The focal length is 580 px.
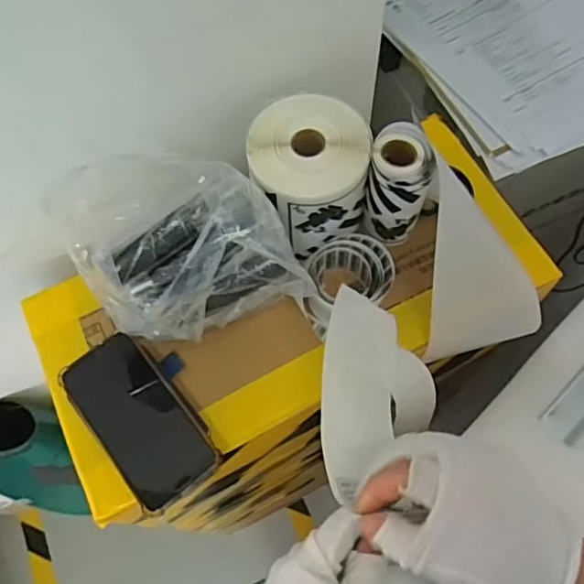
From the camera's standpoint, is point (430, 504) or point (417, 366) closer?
point (430, 504)

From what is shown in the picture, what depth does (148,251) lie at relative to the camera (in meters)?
0.431

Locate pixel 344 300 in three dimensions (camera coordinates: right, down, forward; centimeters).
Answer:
(4.4, 0.7, 48.1)

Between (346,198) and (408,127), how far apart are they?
7.7 centimetres

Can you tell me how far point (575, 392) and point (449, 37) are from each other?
492mm

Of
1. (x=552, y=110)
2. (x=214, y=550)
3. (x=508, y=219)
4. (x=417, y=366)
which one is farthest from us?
(x=214, y=550)

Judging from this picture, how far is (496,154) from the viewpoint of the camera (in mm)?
701

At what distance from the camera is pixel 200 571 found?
5.355 ft

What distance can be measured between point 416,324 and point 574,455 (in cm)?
21.9

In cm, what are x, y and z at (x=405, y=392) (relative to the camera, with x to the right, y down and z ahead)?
(10.2, 9.0, 52.0)

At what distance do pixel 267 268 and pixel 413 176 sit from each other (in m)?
0.146

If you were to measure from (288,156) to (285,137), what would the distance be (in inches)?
0.64

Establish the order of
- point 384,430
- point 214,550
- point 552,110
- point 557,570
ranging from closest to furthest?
point 557,570 < point 384,430 < point 552,110 < point 214,550

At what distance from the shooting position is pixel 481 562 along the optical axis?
12.35 inches

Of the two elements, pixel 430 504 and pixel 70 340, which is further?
pixel 70 340

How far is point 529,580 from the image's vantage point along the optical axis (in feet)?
1.010

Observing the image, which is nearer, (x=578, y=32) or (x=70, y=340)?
(x=70, y=340)

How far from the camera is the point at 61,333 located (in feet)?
1.768

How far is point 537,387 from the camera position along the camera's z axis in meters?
0.600

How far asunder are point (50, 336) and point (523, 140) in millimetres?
577

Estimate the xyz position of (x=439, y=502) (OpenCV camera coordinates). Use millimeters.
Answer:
(83, 118, 323)

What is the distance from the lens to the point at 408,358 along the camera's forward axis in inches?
20.54

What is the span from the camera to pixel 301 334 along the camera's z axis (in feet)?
1.827
